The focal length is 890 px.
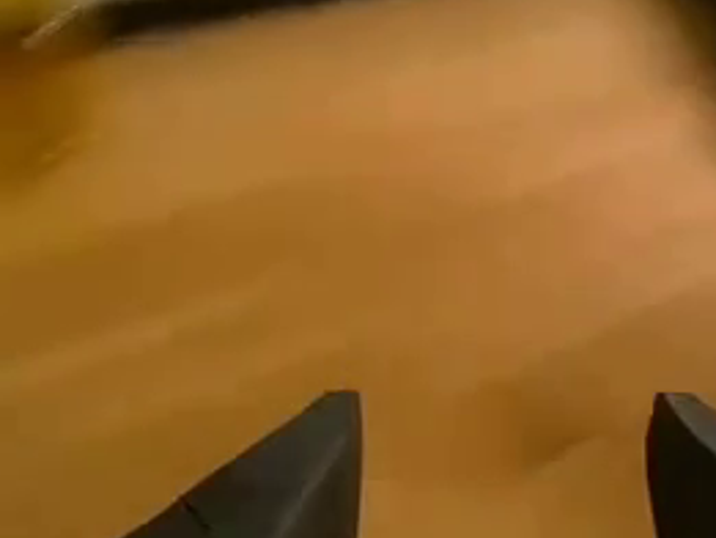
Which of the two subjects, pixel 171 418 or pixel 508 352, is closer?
pixel 171 418

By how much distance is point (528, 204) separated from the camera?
0.502m

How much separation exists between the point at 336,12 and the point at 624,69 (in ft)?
0.645

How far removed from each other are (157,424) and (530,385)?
0.616 ft

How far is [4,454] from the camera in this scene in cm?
36.5

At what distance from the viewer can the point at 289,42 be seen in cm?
49.7

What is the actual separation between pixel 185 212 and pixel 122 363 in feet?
0.269

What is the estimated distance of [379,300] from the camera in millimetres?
447

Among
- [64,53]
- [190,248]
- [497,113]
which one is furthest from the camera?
[497,113]

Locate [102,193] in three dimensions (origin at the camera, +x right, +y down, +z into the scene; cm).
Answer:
(-12.0, -3.5, 42.5)

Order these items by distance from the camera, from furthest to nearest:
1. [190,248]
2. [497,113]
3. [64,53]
[497,113], [190,248], [64,53]

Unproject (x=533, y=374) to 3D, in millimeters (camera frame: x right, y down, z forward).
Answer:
(92, 55, 457)

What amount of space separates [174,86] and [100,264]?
108 millimetres

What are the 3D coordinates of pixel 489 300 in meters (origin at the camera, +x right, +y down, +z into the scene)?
(0.070, 0.017, 0.467)

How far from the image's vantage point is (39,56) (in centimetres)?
34.5

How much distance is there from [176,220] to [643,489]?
1.190 ft

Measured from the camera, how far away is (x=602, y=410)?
0.461 m

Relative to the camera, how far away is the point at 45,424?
374 millimetres

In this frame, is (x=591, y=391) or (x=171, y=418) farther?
(x=591, y=391)

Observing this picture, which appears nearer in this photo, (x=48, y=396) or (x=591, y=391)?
(x=48, y=396)

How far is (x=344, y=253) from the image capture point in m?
0.452

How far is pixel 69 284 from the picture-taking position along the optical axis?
0.403 m

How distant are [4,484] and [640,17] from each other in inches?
19.19
